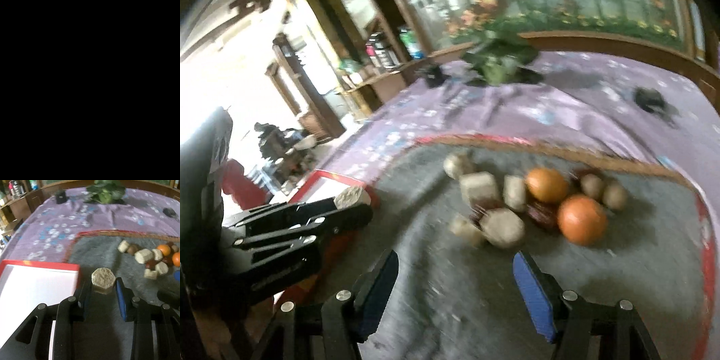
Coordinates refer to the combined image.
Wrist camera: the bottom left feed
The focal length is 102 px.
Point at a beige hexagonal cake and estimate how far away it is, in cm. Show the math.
Location: (103, 280)
Edges: (99, 293), (105, 267)
Size in pixels = √((105 − 99)² + (293 − 267)²) = 27 px
Actual size ≈ 3.0 cm
Distance = focal length × actual size ÷ size in pixels = 102 × 3.0 ÷ 27 = 11.3 cm
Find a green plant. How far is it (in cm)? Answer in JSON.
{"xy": [107, 191], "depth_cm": 32.5}
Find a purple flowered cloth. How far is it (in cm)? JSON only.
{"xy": [65, 221], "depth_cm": 31.2}
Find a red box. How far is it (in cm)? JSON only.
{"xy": [41, 264], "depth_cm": 18.1}
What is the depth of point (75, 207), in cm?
36.8
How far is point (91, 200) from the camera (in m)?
0.386
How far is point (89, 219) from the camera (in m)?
0.305
